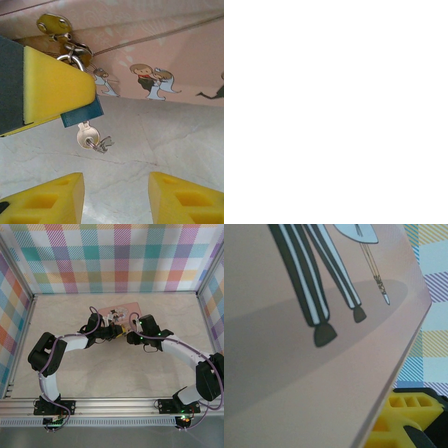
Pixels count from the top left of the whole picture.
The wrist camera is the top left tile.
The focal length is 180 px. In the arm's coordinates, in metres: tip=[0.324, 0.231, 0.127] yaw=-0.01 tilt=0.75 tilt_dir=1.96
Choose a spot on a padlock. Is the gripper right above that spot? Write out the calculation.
Padlock: at (83, 113)
Going straight down, the gripper lands at: (152, 166)
Error right in the picture ≈ -0.018 m
Error up in the picture ≈ 0.037 m
Picture right, in the arm's axes = (cos(yaw), sin(yaw)) = (cos(-0.01), sin(-0.01)) = (1.000, -0.010)
Picture up, in the arm's axes = (-sin(yaw), cos(yaw)) = (0.010, 1.000)
Move = error right × picture right + error up × picture up = -0.018 × (1.000, -0.010) + 0.037 × (0.010, 1.000) = (-0.018, 0.037) m
Goal = tip + move = (0.324, 0.231) + (-0.018, 0.037) = (0.306, 0.268) m
Length of the move = √((-0.018)² + 0.037²) = 0.041 m
Lined up (within 0.02 m)? 0.041 ≥ 0.02, so no
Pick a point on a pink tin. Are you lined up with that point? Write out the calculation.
Pink tin: at (189, 42)
Going straight down, the gripper lands at: (152, 166)
Error right in the picture ≈ 0.040 m
Error up in the picture ≈ 0.059 m
Picture right, in the arm's axes = (cos(yaw), sin(yaw)) = (cos(-0.01), sin(-0.01)) = (1.000, -0.010)
Picture up, in the arm's axes = (-sin(yaw), cos(yaw)) = (0.010, 1.000)
Move = error right × picture right + error up × picture up = 0.040 × (1.000, -0.010) + 0.059 × (0.010, 1.000) = (0.041, 0.059) m
Goal = tip + move = (0.324, 0.231) + (0.041, 0.059) = (0.365, 0.290) m
Length of the move = √(0.041² + 0.059²) = 0.072 m
Lined up (within 0.02 m)? 0.072 ≥ 0.02, so no
